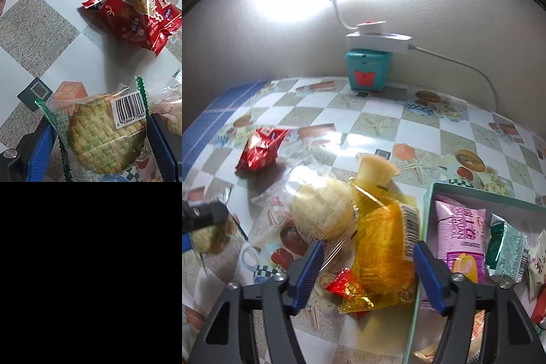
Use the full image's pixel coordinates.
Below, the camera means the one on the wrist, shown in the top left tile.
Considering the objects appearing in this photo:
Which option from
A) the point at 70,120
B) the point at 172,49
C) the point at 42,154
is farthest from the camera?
the point at 172,49

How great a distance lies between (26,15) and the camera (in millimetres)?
162

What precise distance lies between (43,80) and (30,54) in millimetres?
26

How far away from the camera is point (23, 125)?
0.501 feet

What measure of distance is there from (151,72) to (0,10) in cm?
16.6

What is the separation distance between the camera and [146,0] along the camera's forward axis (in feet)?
0.518

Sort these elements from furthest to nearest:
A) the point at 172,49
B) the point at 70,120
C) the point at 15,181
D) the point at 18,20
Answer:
the point at 172,49 > the point at 18,20 > the point at 70,120 > the point at 15,181

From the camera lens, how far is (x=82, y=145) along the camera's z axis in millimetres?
109

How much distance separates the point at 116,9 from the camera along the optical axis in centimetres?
17.1

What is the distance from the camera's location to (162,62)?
0.676 feet

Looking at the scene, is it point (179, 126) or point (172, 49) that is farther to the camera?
point (172, 49)

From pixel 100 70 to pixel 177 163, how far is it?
12.3 cm

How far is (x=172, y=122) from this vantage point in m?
0.173

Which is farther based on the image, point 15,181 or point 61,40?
point 61,40

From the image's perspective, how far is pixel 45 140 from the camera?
98 mm

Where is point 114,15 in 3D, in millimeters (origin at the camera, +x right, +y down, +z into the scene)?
(22, -72, 173)

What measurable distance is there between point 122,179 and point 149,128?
90 millimetres

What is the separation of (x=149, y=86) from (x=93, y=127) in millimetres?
107

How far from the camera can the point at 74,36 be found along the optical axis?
6.91 inches

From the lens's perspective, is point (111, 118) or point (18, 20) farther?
point (18, 20)

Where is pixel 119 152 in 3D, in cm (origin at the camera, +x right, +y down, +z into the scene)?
(1.7, 3.8, 11.4)

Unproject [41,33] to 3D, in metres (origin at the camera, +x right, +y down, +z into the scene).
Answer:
(-0.045, -0.051, 0.165)

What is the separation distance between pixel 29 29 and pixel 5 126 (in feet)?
0.290
